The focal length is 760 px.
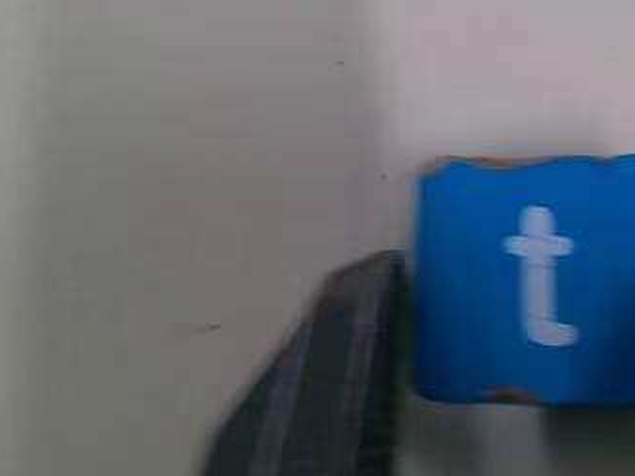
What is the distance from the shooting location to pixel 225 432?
0.069 meters

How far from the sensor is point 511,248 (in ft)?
0.305

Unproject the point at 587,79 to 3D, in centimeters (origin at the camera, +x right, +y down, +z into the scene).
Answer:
(4.1, -2.4, 11.0)

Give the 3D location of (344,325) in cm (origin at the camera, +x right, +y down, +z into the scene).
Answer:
(0.3, 0.9, 7.9)

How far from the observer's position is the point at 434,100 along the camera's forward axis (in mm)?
114

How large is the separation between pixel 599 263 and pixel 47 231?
0.265 feet

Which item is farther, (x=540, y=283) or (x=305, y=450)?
(x=540, y=283)

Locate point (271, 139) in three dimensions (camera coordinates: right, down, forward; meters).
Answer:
(-0.007, -0.015, 0.117)

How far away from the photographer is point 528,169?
0.312 feet

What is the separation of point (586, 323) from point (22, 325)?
3.13 inches

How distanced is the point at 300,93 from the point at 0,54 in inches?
2.00

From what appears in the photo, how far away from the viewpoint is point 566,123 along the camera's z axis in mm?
109

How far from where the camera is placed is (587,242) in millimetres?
92

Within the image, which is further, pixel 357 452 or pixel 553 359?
pixel 553 359

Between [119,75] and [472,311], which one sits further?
[119,75]

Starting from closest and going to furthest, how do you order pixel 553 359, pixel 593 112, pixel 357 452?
pixel 357 452 → pixel 553 359 → pixel 593 112

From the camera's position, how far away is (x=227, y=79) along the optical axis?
121mm

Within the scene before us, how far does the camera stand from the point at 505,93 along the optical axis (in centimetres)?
11.2

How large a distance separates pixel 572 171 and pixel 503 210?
0.010m

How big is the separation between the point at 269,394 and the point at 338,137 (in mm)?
53

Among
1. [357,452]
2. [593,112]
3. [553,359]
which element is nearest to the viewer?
[357,452]

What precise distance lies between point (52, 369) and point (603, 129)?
0.286 feet

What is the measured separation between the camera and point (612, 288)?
9.0cm
